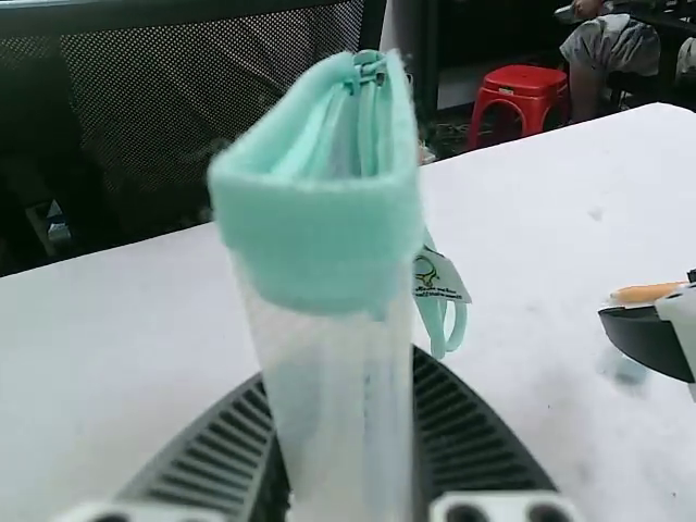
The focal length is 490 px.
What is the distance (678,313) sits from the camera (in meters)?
0.168

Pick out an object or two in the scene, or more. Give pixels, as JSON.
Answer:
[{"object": "pouch", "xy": [315, 218]}]

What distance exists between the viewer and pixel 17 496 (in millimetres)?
269

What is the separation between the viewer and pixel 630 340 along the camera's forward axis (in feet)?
0.631

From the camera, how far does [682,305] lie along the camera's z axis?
0.549 feet

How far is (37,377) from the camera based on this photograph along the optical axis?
0.338 meters
